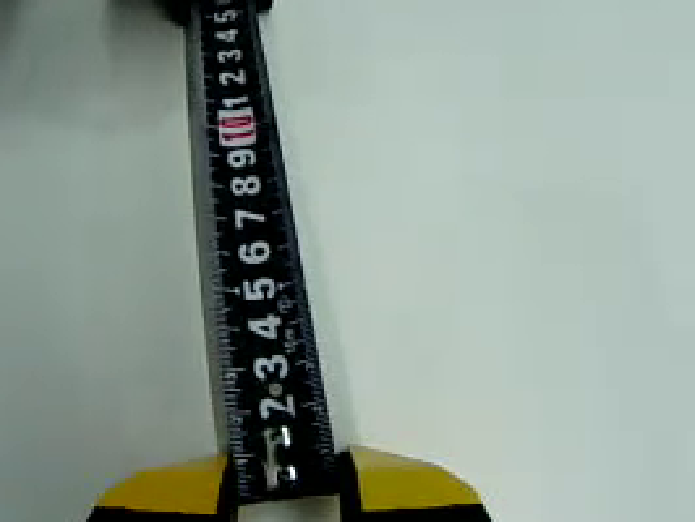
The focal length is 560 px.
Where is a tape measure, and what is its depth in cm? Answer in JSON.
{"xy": [265, 364], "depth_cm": 12.2}
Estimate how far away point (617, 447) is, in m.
0.117
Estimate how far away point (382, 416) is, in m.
0.129
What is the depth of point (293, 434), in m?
0.114
